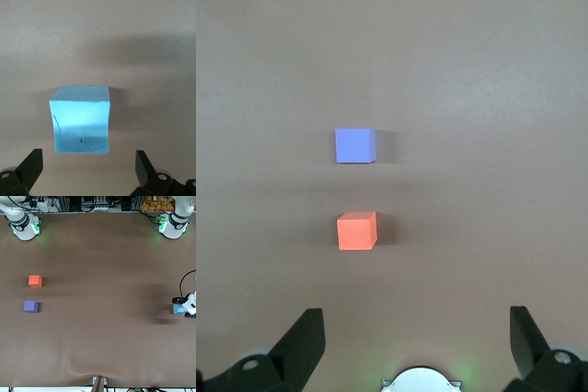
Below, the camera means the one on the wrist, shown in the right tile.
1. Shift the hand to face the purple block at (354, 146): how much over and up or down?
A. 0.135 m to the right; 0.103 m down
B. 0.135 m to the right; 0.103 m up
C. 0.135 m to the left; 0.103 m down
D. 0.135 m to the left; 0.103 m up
D.
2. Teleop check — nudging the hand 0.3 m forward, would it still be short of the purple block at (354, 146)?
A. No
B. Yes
B.
